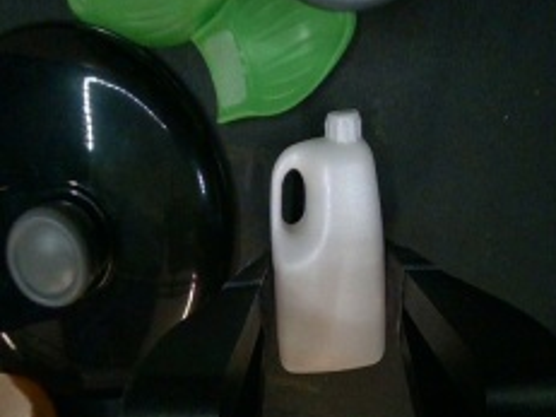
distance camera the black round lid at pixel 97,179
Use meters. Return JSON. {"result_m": 0.135}
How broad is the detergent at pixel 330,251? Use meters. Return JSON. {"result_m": 0.039}
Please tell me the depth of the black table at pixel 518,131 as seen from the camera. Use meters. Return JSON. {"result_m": 0.150}
